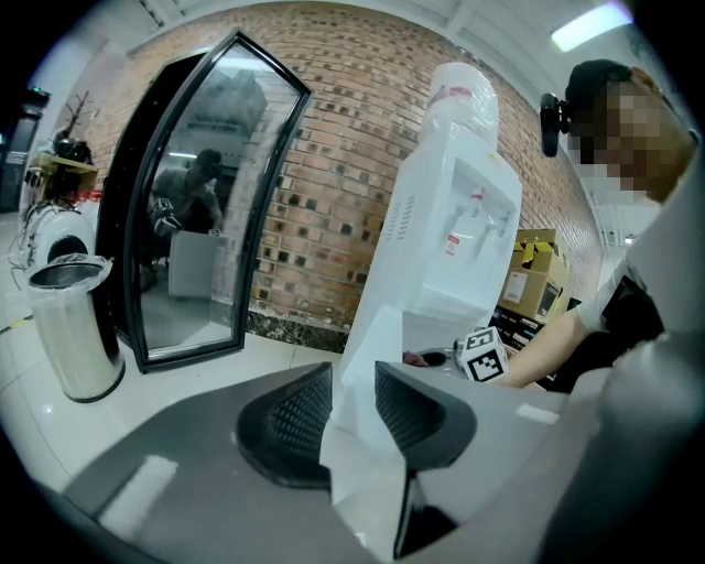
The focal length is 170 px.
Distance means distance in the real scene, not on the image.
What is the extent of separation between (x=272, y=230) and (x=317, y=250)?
20.9 cm

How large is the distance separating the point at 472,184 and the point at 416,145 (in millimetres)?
517

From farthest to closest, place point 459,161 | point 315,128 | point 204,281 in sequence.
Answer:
point 315,128 > point 204,281 > point 459,161

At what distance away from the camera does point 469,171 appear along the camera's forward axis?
0.932 feet

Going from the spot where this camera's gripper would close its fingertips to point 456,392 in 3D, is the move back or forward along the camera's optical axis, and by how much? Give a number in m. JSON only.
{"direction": "back", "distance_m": 0.057}

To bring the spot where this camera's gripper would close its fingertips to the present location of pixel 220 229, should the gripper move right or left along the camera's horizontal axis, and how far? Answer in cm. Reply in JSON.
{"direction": "left", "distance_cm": 41.2}

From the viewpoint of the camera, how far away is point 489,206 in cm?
33.6

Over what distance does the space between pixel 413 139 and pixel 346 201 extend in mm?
466

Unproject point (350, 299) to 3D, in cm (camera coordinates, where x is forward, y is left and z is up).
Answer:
(73.9, 0.1, -8.0)

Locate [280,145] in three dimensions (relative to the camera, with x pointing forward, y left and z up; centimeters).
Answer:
(43.2, 23.3, 44.7)

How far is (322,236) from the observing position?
0.670 meters

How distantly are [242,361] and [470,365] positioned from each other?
0.682 metres

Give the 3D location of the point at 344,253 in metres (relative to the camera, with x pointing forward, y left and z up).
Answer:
(0.696, 0.029, 0.117)

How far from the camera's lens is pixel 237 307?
1.668 feet

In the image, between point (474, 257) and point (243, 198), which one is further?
point (243, 198)

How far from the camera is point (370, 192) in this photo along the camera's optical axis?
65.4 cm

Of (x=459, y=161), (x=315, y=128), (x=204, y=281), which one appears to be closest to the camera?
(x=459, y=161)

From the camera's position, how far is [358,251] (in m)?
0.701

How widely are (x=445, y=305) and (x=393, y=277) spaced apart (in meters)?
0.134

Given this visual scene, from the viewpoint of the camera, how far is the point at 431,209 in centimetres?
29.2

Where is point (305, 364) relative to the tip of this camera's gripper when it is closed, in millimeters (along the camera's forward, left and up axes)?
(516, 194, -286)

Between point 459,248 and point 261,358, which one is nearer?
point 459,248

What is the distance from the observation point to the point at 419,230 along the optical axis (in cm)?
32.4

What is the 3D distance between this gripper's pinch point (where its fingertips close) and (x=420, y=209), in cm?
33.7

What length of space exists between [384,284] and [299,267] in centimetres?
40.9

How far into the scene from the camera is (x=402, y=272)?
0.352 m
